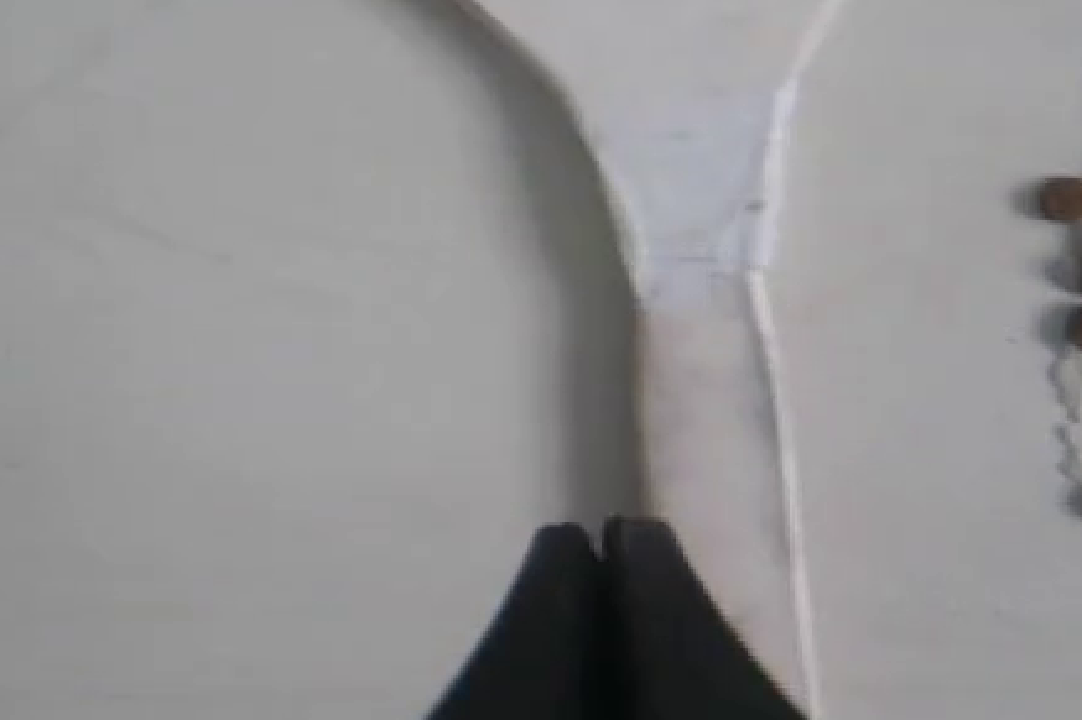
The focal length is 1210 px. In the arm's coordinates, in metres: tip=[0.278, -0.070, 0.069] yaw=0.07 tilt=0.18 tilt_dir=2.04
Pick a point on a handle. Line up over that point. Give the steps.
Handle: pixel (719, 466)
Spot straight below the gripper: (629, 389)
Gap right in the image: about 0.014 m
Gap up in the image: about -0.012 m
Image right, in the arm's axes = (cos(yaw), sin(yaw)) = (cos(0.07), sin(0.07)) = (0.998, 0.070)
Image up, in the arm's axes = (-sin(yaw), cos(yaw)) = (-0.070, 0.998)
Move = gap right * image right + gap up * image up = 0.014 * (0.998, 0.070) + (-0.012) * (-0.070, 0.998) = (0.015, -0.011) m
Target = tip + move = (0.278, -0.070) + (0.015, -0.011) = (0.293, -0.081) m
Distance to move = sqrt(0.015^2 + (-0.011)^2) = 0.019 m
Already lined up (within 0.02 m)? 0.019 < 0.02, so yes
